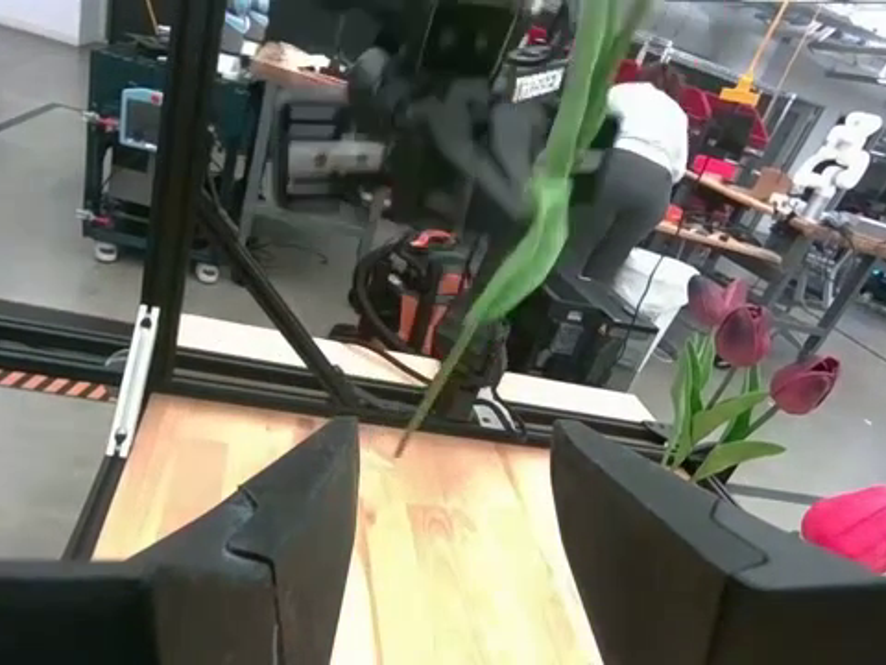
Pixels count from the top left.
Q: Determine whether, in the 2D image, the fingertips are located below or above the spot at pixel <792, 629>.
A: The fingertips appear above the spot at pixel <792, 629> in the 2D image.
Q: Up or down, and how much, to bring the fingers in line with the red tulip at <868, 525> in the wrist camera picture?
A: About 11.3 cm down.
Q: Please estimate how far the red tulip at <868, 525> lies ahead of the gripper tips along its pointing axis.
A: The red tulip at <868, 525>: 11.7 cm.
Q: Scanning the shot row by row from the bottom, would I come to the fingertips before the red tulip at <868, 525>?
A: No.
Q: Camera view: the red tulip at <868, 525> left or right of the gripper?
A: That's right.
